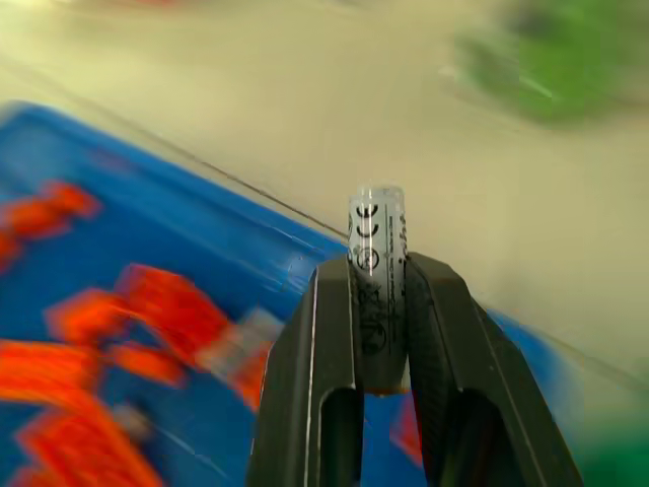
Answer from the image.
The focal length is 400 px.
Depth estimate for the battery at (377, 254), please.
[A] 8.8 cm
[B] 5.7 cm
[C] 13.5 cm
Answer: A
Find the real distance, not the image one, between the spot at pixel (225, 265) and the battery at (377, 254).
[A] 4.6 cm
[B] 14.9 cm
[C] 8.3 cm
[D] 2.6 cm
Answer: B
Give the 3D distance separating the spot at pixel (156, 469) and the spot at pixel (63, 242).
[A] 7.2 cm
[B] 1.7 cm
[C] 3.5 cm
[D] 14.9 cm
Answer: D
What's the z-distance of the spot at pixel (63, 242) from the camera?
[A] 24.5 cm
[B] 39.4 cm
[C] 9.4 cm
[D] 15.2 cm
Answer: A
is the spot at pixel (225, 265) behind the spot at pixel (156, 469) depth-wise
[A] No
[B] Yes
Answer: B
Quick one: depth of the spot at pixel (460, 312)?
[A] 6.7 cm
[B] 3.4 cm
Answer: A
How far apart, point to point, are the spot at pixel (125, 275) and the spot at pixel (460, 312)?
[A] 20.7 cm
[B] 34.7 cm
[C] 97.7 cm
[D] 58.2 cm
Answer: A
